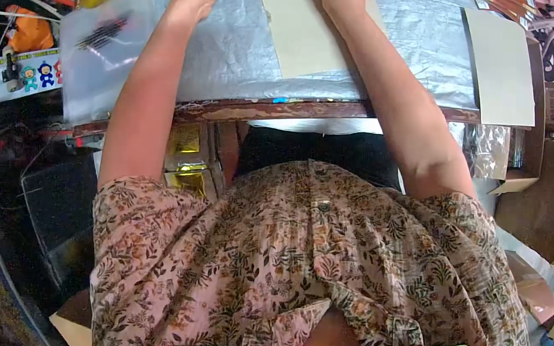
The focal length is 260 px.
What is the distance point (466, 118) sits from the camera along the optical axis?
0.312 metres

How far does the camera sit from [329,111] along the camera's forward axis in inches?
13.17

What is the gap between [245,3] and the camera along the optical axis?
319 mm

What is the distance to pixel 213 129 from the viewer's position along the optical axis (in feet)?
2.905

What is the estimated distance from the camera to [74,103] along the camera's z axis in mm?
350

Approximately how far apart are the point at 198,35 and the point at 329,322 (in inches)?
15.63

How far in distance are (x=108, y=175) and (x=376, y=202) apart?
0.985 ft

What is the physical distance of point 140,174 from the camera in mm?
268

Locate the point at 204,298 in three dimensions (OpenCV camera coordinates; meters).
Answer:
(-0.059, 0.106, 0.193)

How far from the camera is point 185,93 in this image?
357 millimetres

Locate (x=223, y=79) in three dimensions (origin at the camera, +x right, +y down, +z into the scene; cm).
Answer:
(-7.5, -13.4, 34.6)

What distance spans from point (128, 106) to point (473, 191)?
1.327ft

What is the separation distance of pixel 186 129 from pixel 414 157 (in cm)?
83.2

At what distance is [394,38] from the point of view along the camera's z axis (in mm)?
313

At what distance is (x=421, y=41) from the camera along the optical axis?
308 mm

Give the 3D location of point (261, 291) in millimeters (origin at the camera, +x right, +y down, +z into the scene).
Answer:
(-11, 96, 195)
